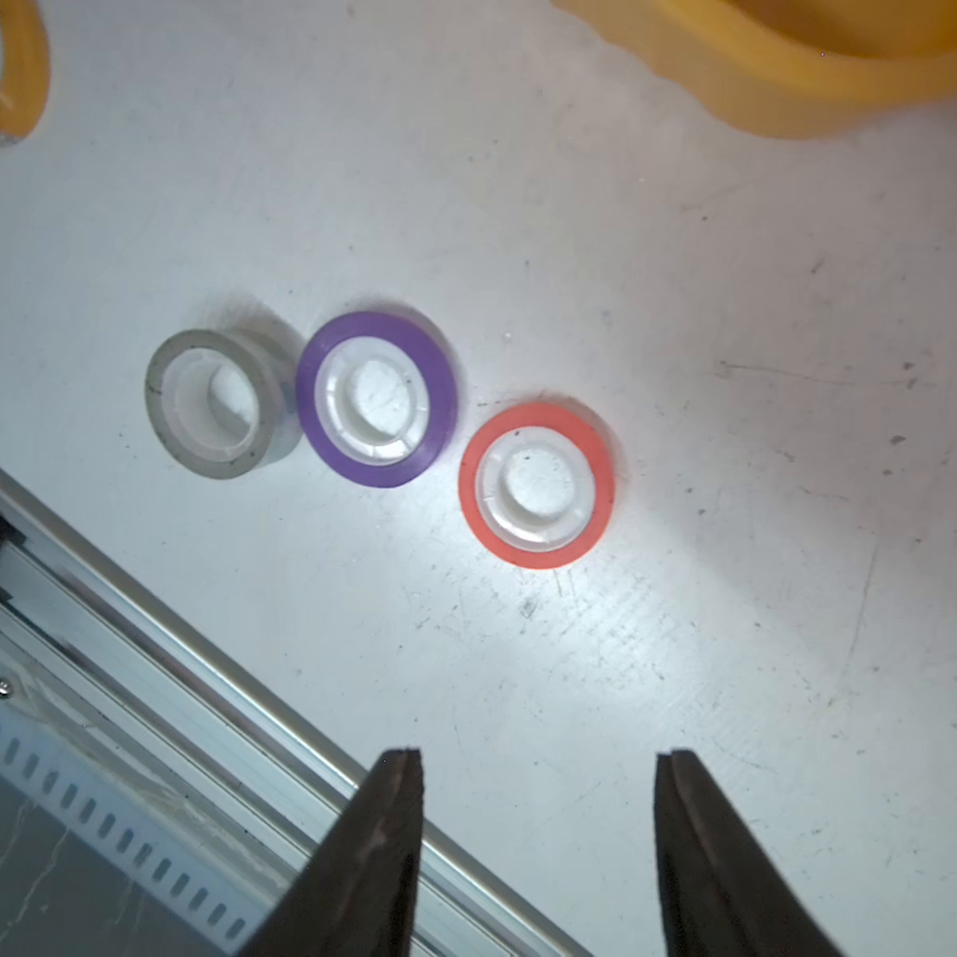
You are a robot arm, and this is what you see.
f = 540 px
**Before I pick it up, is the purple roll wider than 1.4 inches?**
yes

